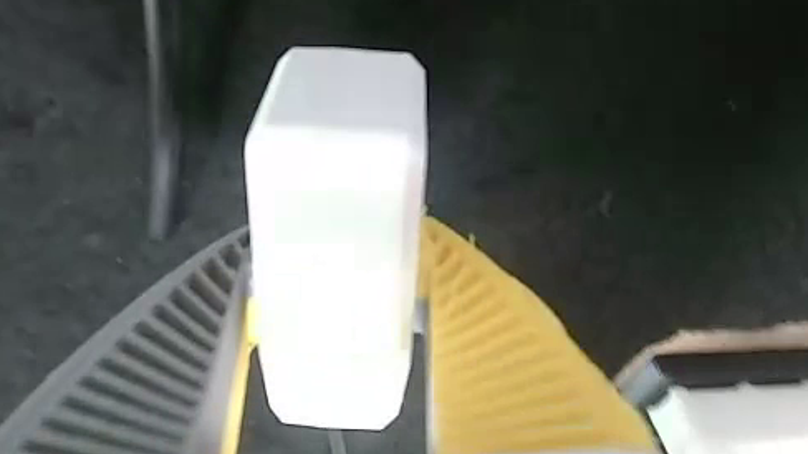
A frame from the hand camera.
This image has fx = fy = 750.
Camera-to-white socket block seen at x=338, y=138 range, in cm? 9.0 centimetres.
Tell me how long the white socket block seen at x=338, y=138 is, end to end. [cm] 5.9 centimetres.
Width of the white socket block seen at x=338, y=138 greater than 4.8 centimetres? No.
